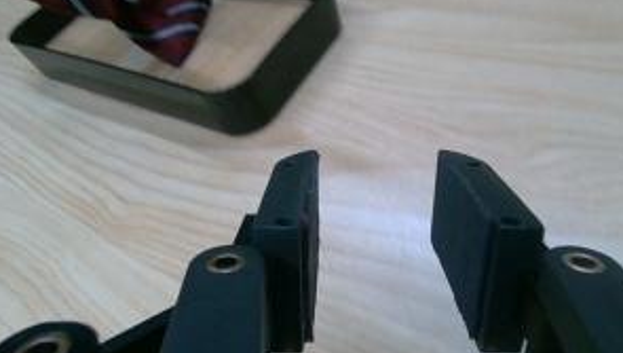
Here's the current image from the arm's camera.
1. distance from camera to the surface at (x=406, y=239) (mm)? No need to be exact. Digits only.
168
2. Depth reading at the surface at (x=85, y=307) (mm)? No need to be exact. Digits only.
191
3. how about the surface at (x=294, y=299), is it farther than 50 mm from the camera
yes
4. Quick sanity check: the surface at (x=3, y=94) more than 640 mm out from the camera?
no
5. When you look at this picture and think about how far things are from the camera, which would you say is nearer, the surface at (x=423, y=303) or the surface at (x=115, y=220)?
surface at (x=423, y=303)
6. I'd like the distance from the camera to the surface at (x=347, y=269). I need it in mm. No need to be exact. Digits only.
167
